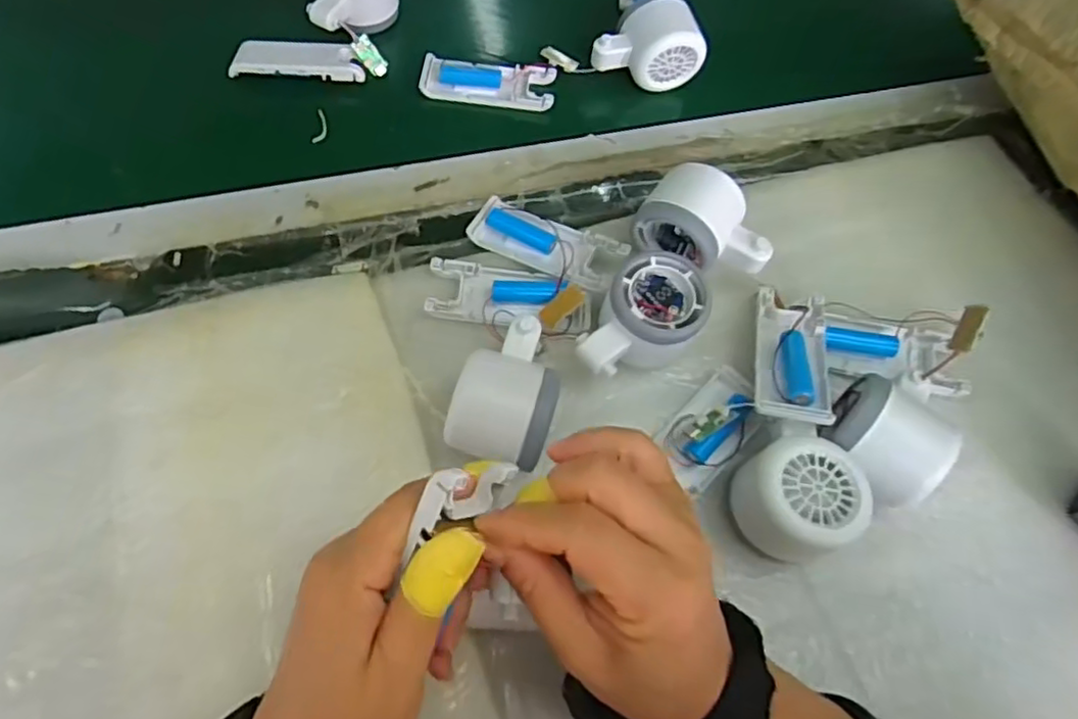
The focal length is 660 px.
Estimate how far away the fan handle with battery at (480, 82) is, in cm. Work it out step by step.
Endpoints: (419, 81), (554, 96)
Actual size ≈ 10.9 cm
Size in pixels = √((554 − 419)² + (96 − 81)²) = 136 px
Distance = focal length × actual size ÷ size in pixels = 660 × 10.9 ÷ 136 = 52.9 cm
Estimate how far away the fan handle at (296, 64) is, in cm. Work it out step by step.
Endpoints: (228, 66), (366, 73)
Actual size ≈ 10.9 cm
Size in pixels = √((366 − 228)² + (73 − 66)²) = 138 px
Distance = focal length × actual size ÷ size in pixels = 660 × 10.9 ÷ 138 = 52.1 cm
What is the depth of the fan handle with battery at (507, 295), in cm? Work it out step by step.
Endpoints: (425, 299), (590, 325)
Actual size ≈ 10.7 cm
Size in pixels = √((590 − 425)² + (325 − 299)²) = 167 px
Distance = focal length × actual size ÷ size in pixels = 660 × 10.7 ÷ 167 = 42.3 cm
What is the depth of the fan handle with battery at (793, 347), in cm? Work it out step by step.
Endpoints: (773, 289), (778, 419)
Actual size ≈ 7.7 cm
Size in pixels = √((778 − 773)² + (419 − 289)²) = 130 px
Distance = focal length × actual size ÷ size in pixels = 660 × 7.7 ÷ 130 = 39.1 cm
